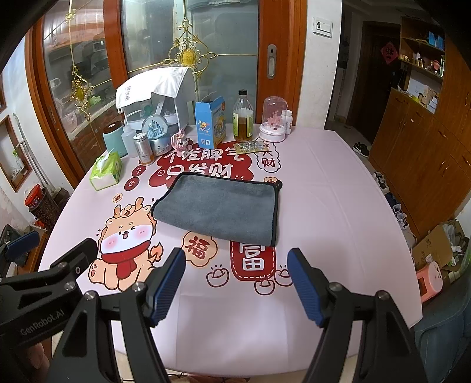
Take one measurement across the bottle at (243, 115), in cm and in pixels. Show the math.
Physical span: about 7.1 cm
Endpoints: (232, 115), (253, 115)
Span in pixels = 253 - 232 = 21 px
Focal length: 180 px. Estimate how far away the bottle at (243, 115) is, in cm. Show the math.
Distance = focal length * physical span / span in pixels = 180 * 7.1 / 21 = 60.9 cm
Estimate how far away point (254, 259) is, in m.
0.356
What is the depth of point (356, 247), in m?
0.358
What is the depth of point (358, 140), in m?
2.256
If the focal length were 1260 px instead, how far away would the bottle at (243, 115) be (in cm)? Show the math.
Distance = focal length * physical span / span in pixels = 1260 * 7.1 / 21 = 426.0 cm
